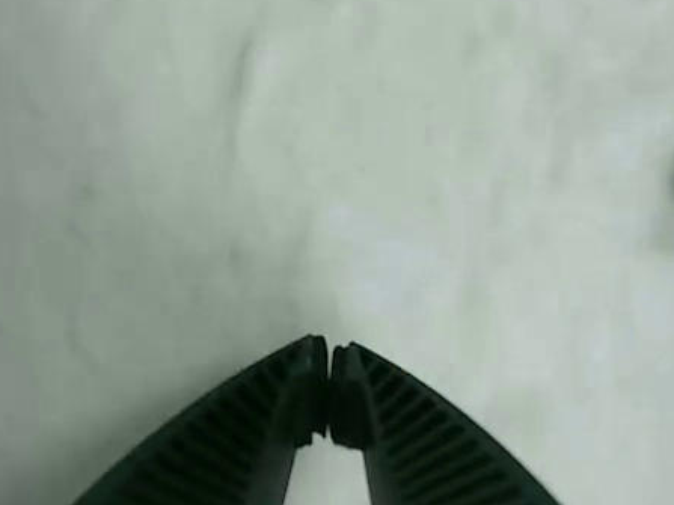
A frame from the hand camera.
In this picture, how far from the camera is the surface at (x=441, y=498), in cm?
Close to 8.9 cm.
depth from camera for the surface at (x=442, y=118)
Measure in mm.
Approximately 148 mm.
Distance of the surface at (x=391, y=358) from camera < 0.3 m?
Yes.
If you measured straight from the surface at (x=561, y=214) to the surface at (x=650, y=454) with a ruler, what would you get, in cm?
Roughly 5.5 cm in a straight line.
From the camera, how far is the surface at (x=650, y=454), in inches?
It's 5.7 in away.
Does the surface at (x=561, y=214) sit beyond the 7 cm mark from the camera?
Yes.
